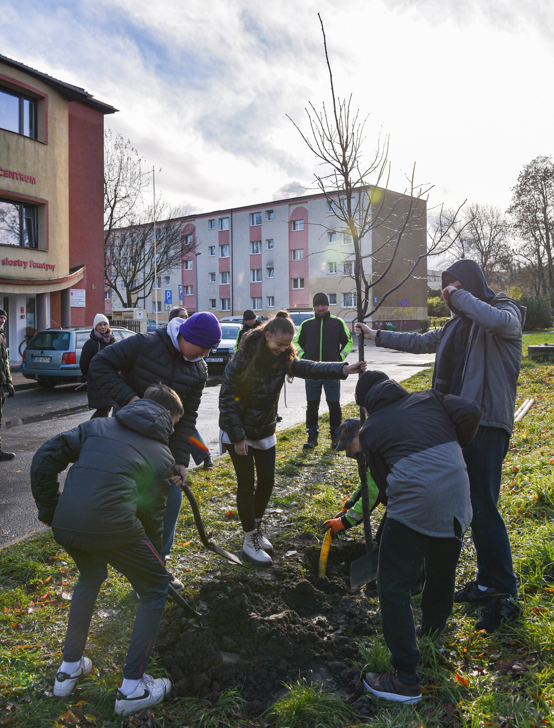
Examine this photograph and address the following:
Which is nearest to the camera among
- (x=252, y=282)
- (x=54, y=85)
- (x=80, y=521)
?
(x=80, y=521)

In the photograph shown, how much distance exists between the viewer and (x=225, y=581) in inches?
133

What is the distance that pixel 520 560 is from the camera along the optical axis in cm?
347

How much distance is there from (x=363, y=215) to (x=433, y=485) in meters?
3.92

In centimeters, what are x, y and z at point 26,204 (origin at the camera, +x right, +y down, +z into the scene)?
(-990, -629, 2041)

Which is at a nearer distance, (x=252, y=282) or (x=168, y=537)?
(x=168, y=537)

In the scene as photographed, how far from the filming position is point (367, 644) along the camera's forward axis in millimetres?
2818

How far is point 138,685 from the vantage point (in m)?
2.37

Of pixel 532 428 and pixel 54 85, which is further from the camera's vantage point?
pixel 54 85

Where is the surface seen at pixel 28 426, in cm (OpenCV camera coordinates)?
(-443, 111, 920)

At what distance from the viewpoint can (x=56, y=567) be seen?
3797 millimetres

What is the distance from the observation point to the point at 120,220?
30.6 metres

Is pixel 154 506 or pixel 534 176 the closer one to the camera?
pixel 154 506

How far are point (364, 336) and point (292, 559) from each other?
5.79 ft

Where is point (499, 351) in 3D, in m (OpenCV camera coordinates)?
(1.30, -0.07, 3.00)

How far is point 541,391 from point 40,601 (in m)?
10.6

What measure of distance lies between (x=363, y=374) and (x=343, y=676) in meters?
1.54

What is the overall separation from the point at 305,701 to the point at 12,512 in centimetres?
382

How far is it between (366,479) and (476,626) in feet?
3.82

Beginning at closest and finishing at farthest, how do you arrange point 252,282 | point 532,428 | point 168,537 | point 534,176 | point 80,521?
point 80,521 < point 168,537 < point 532,428 < point 534,176 < point 252,282

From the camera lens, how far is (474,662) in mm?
2650

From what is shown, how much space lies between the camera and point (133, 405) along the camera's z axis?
2.44 m

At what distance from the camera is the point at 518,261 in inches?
1754
